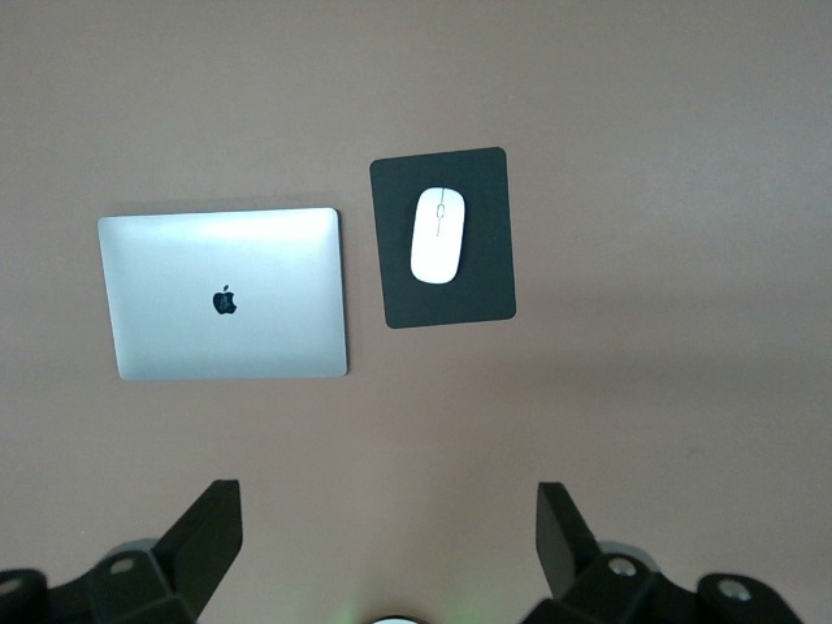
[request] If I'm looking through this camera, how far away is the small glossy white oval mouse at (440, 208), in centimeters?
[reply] 60.2
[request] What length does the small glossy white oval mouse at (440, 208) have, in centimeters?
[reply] 11.4
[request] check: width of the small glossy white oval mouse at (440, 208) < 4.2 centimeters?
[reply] Nope
